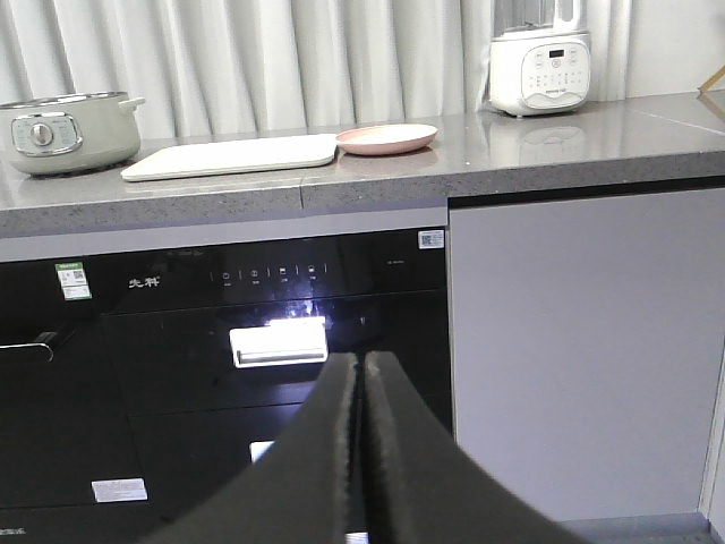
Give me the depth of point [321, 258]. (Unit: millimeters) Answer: 920 mm.
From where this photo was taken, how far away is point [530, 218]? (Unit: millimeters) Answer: 884 mm.
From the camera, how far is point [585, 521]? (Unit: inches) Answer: 44.3 in.
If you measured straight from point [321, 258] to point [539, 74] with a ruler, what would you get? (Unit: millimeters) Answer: 659 mm.
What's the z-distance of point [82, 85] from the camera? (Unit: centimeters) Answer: 143.5 cm.
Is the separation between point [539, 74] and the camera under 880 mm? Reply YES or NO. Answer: NO.
